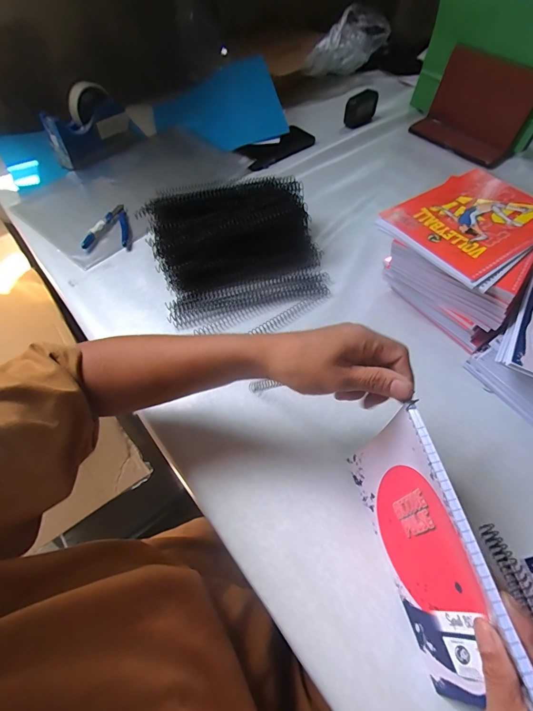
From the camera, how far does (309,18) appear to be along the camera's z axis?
1011 millimetres

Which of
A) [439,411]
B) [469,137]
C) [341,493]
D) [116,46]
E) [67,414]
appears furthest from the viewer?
[116,46]

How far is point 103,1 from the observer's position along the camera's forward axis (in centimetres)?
84.3

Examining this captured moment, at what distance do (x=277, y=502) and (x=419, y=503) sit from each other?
143 mm

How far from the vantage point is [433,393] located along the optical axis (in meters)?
0.42

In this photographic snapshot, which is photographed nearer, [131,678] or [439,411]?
[131,678]

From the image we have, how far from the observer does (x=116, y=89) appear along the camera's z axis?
1010 mm

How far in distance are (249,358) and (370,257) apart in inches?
14.39

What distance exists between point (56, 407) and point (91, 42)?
108.9 cm

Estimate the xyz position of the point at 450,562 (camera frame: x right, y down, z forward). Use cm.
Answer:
(13.8, 15.5, 25.6)

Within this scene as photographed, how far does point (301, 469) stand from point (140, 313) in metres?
0.31

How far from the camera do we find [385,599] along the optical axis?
0.31m

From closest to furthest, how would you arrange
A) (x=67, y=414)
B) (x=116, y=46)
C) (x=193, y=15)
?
(x=67, y=414)
(x=193, y=15)
(x=116, y=46)

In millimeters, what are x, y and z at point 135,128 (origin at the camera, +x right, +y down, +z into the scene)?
(-279, -484, 730)

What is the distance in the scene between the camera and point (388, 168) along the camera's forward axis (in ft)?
2.28

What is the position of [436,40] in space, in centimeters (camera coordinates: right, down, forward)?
(33.9, -62.9, 68.2)

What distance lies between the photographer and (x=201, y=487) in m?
0.37

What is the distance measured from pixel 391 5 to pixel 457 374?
1.36m

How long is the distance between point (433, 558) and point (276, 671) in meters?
0.21

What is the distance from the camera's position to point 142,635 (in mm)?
230

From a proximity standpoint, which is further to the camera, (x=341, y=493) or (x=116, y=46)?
(x=116, y=46)

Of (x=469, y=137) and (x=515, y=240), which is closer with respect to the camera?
(x=515, y=240)

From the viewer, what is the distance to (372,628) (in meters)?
0.30
